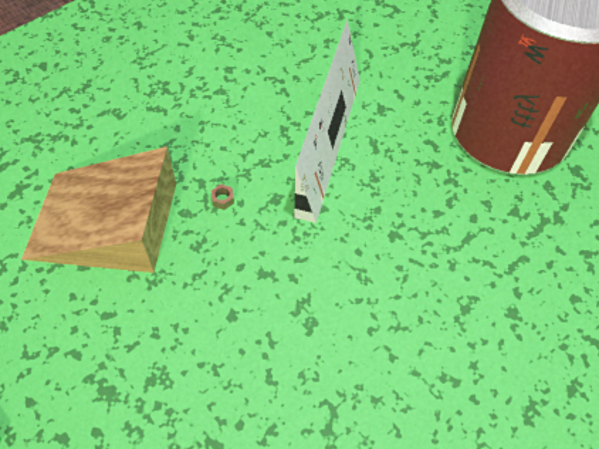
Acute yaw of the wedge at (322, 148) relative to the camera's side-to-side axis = 75°
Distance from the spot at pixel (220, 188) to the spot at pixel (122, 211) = 62 millimetres
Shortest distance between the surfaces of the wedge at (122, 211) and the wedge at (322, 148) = 75 millimetres
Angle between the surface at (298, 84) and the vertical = 90°
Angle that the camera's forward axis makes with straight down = 32°
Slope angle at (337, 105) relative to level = 75°
